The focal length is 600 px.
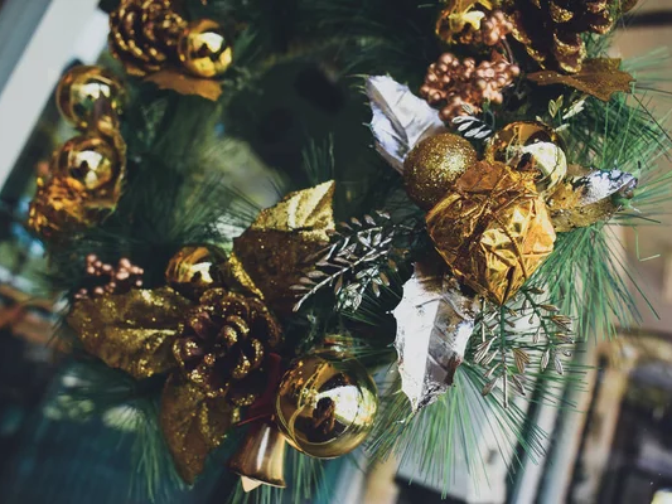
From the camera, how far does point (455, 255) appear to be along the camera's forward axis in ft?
0.99

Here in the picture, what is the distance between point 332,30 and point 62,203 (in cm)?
27

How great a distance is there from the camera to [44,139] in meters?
0.57

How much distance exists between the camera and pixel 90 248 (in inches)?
19.6

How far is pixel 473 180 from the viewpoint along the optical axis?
30 centimetres

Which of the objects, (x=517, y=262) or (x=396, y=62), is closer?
(x=517, y=262)

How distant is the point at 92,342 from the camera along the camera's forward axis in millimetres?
424

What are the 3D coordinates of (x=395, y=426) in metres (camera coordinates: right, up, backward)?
(0.04, -0.11, -0.37)

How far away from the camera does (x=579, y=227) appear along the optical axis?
35 centimetres

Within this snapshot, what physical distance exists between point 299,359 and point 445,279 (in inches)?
3.7

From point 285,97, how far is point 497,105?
0.83ft

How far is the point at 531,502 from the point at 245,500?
0.21 m

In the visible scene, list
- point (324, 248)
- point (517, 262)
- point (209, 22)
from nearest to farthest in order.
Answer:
point (517, 262)
point (324, 248)
point (209, 22)

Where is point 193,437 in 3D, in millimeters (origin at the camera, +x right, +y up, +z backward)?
(-92, -120, -389)

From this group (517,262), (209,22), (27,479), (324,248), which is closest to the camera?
(517,262)

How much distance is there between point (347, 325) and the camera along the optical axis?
15.4 inches

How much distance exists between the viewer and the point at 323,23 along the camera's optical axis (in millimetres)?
517

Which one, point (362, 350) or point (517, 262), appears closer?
point (517, 262)

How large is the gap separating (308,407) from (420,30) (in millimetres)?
302

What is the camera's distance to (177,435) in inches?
15.5

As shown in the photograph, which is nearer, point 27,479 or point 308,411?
point 308,411

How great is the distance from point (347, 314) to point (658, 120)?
26 cm

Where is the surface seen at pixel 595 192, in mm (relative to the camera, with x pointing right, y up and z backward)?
(140, 32, -323)
